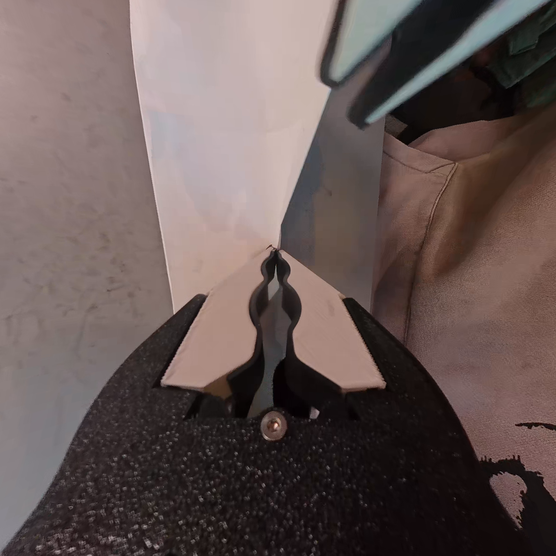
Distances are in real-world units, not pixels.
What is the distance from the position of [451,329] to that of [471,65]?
6.085ft

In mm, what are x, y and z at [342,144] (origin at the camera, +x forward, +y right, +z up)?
(179, 50, 103)

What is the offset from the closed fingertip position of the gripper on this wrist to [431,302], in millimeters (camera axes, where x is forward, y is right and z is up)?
(38, 126, -34)

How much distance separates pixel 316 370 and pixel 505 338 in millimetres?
176

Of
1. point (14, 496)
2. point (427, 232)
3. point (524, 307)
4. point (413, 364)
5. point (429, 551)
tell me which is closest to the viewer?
point (429, 551)

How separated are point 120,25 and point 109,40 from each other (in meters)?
0.01

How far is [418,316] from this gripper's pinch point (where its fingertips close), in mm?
135

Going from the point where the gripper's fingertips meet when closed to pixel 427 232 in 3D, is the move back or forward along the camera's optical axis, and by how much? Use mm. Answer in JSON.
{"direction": "forward", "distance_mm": 63}

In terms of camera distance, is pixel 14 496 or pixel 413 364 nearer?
pixel 413 364

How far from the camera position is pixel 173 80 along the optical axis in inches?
5.17

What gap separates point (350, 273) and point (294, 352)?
12.0 centimetres

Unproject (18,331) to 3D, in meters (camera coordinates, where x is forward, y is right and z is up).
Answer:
(0.103, -0.114, -0.023)

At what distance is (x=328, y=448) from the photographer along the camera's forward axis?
48 mm

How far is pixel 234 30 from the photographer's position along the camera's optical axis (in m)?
0.15

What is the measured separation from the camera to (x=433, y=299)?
19.0cm

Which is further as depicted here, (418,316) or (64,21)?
(418,316)

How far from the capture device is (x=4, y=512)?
0.10 meters

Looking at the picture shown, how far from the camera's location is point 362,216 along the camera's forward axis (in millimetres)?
186

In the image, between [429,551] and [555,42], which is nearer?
[429,551]

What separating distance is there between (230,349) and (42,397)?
0.10 metres

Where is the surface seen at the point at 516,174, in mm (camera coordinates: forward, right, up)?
(199, 204, 89)

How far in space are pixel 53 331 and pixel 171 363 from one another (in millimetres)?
81

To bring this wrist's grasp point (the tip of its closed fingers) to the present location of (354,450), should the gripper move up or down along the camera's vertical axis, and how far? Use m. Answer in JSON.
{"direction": "down", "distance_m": 0.050}

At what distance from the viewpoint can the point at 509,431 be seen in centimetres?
15.5

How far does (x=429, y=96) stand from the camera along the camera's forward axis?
1.040 ft

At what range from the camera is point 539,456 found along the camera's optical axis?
145 mm

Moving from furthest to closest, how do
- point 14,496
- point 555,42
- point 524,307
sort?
point 555,42 → point 524,307 → point 14,496
